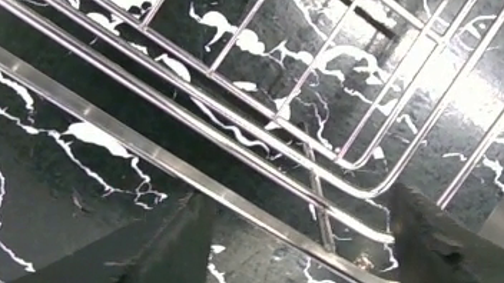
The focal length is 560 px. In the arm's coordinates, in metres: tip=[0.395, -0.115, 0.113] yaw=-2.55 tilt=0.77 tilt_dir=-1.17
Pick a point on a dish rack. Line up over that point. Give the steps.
Dish rack: pixel (225, 103)
Where the gripper would land: (267, 137)
Error right in the image ~ -0.017 m
Error up in the image ~ 0.015 m
Image right, in the arm's axes = (cos(yaw), sin(yaw)) = (cos(-2.55), sin(-2.55)) = (-0.830, -0.558)
Image up, in the arm's axes = (-sin(yaw), cos(yaw)) = (0.558, -0.830)
Move = error right * image right + error up * image up = -0.017 * (-0.830, -0.558) + 0.015 * (0.558, -0.830) = (0.022, -0.003) m
Target = tip + move = (0.395, -0.115) + (0.022, -0.003) = (0.417, -0.118) m
Distance to move = sqrt(0.022**2 + (-0.003)**2) = 0.022 m
Already lined up (within 0.02 m)? 0.022 >= 0.02, so no
